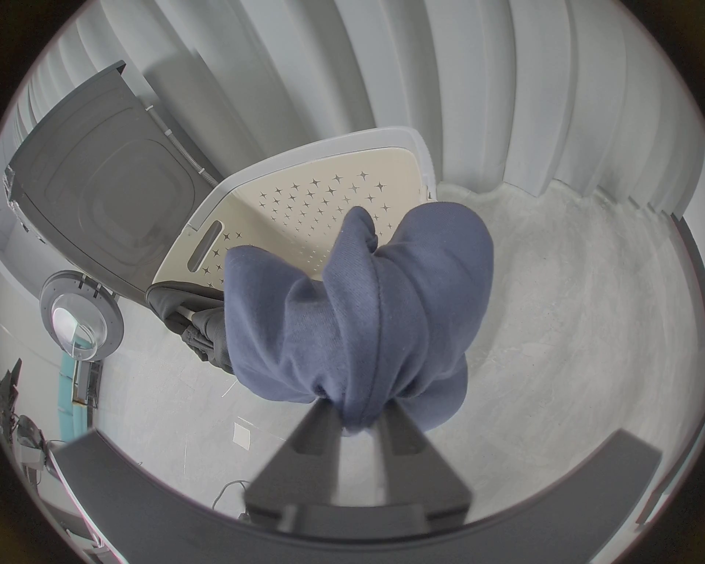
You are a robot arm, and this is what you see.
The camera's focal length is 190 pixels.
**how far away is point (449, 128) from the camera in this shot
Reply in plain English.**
Around 0.393 m.

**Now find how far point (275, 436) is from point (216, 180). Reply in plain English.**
About 0.751 m, straight-line.

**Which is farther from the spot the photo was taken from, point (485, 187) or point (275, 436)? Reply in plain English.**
Probably point (485, 187).

